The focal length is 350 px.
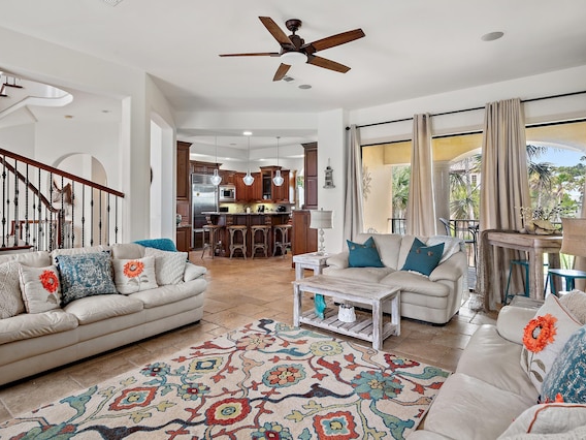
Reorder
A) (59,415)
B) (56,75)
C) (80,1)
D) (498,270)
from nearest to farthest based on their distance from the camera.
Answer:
1. (59,415)
2. (80,1)
3. (56,75)
4. (498,270)

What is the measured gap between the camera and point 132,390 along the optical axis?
228cm

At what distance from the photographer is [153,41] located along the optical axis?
3.66 meters

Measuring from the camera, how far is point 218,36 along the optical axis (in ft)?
11.7

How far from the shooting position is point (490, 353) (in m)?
1.97

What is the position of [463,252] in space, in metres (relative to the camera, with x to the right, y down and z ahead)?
(2.03, 0.39, 4.22)

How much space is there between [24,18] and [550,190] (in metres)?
7.78

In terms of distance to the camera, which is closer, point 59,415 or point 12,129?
point 59,415

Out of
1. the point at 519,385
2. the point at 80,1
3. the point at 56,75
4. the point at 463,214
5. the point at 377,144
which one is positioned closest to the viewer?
the point at 519,385

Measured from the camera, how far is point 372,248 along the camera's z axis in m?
4.62

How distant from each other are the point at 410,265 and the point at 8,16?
493 cm

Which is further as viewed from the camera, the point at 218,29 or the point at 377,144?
the point at 377,144

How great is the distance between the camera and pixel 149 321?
315 cm

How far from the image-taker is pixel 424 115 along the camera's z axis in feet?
18.1

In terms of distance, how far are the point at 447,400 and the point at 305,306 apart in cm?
302

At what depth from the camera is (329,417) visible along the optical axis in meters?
2.05

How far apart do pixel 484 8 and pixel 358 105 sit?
303 cm

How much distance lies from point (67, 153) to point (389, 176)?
7472 millimetres

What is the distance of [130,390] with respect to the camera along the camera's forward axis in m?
2.28

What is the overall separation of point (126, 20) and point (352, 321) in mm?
3640

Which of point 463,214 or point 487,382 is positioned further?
point 463,214

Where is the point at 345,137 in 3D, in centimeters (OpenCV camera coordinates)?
(94, -149, 634)

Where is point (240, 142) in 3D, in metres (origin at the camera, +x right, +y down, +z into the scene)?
(-1.52, -2.26, 9.96)
